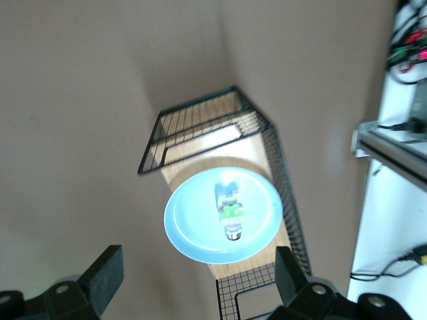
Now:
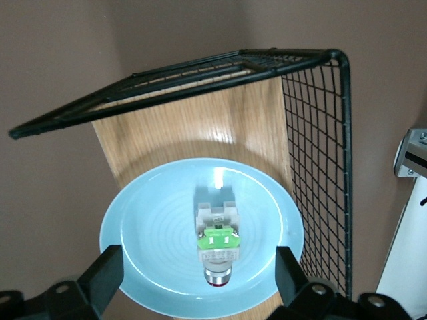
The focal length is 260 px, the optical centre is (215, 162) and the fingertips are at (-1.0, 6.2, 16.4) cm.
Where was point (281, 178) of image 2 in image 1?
[264, 172]
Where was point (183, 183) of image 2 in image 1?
[207, 182]
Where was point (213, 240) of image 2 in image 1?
[228, 213]
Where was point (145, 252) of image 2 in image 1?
[188, 226]
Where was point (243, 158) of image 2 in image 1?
[240, 164]
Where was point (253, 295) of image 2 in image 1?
[256, 246]
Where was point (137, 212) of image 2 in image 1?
[182, 203]
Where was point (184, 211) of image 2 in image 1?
[210, 198]
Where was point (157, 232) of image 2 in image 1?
[194, 213]
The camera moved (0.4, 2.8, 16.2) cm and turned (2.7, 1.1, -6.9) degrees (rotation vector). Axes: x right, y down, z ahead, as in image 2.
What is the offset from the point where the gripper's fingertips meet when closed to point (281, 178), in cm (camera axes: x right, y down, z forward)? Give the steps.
In image 1: (264, 172)
Lens distortion: small
Without the rotation = (264, 172) rotated by (-2.7, -1.1, 6.9) degrees = (257, 190)
Parallax in x = 257 - 281 = -24 px
Pixels from centre = 257 - 215 = 42 px
Depth = (focal length * move right - pixels from centre * move ahead) / parallax = (260 * 0.4 - 42 * 16.2) / (-24) = (104 - 680.4) / (-24) = -576.4 / (-24) = 24.0 cm
Right of the camera = (x - centre x) * depth / focal length = (281 - 215) * 24.0 / 260 = 6.1 cm
Down from the camera = (y - centre y) * depth / focal length = (178 - 162) * 24.0 / 260 = 1.5 cm
Offset = (right, down, depth) - fingertips = (6.1, 1.5, 24.0) - (-1.0, 6.2, 16.4) = (7.1, -4.7, 7.6) cm
Between the fingers? no
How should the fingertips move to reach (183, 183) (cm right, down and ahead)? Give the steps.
In image 1: (207, 182)
Lens distortion: small
Without the rotation = (207, 182) rotated by (-2.7, -1.1, 6.9) degrees = (199, 193)
Parallax in x = 199 - 183 = 16 px
Pixels from centre = 199 - 215 = -16 px
Depth = (focal length * move right - pixels from centre * move ahead) / parallax = (260 * 0.4 - (-16) * 16.2) / 16 = (104 - (-259.2)) / 16 = 363.2 / 16 = 22.7 cm
Right of the camera = (x - centre x) * depth / focal length = (183 - 215) * 22.7 / 260 = -2.8 cm
Down from the camera = (y - centre y) * depth / focal length = (183 - 162) * 22.7 / 260 = 1.8 cm
Offset = (right, down, depth) - fingertips = (-2.8, 1.8, 22.7) - (-1.0, 6.2, 16.4) = (-1.8, -4.4, 6.3) cm
Between the fingers? no
